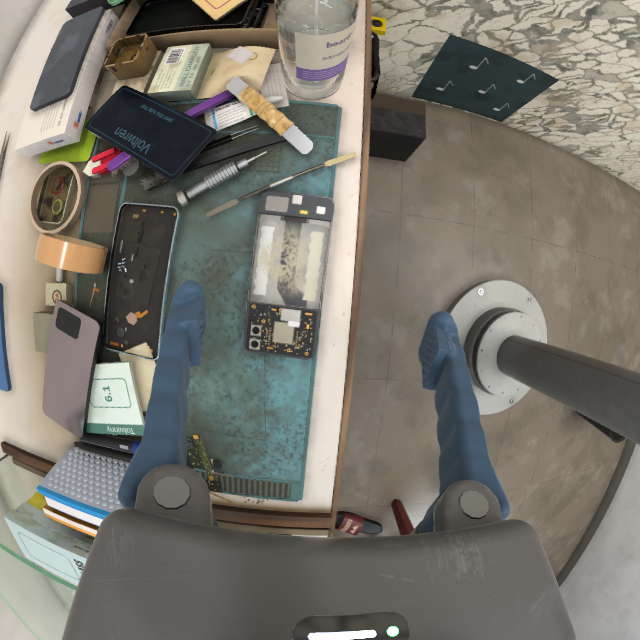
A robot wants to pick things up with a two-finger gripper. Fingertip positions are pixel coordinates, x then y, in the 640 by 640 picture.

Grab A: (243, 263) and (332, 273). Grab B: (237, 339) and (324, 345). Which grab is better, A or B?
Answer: A

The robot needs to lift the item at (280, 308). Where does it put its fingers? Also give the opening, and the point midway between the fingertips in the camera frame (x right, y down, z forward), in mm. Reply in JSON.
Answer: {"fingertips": [[241, 271], [331, 280]], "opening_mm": 90, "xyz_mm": [-33, -44, 308]}

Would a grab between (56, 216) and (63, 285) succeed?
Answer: Yes

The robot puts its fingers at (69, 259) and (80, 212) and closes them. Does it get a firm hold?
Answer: No

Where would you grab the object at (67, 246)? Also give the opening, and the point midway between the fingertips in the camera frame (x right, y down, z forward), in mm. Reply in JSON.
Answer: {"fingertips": [[65, 276], [76, 230]], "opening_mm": 49, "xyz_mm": [-252, -67, 246]}

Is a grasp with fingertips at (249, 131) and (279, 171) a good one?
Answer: No

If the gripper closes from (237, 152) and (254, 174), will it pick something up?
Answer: Yes

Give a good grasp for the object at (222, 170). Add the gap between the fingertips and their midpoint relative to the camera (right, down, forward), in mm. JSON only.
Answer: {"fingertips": [[212, 167], [232, 187]], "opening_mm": 33, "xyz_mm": [-100, -146, 290]}

